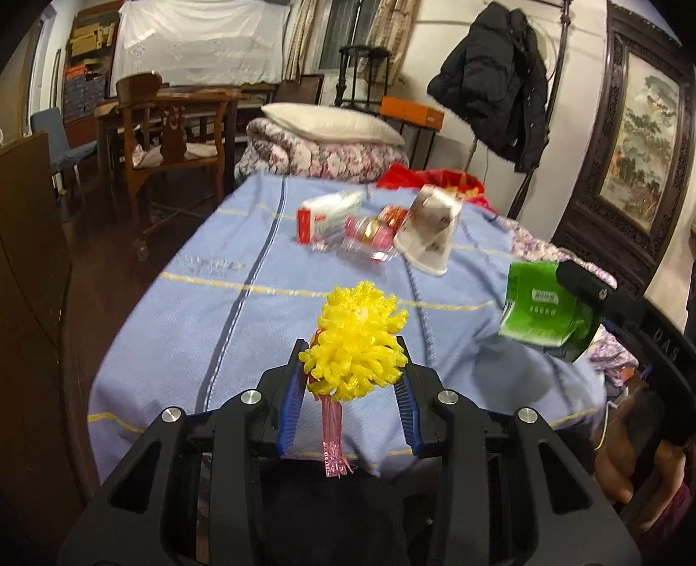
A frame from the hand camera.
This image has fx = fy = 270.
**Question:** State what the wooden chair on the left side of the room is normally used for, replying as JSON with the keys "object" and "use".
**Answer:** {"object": "wooden chair", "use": "sitting on"}

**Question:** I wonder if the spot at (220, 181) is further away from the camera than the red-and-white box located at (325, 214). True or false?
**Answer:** true

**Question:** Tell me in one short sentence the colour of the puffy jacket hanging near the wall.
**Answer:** The jacket is black.

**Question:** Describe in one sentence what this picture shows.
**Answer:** A gripper holds a fluffy yellow object with a shiny pink tail over a bed with a blue cover, where several small items lie, while a second hand-held gripper on the right holds a green packet and furniture fills the room behind.

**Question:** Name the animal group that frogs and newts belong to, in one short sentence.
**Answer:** Frogs and newts are amphibians.

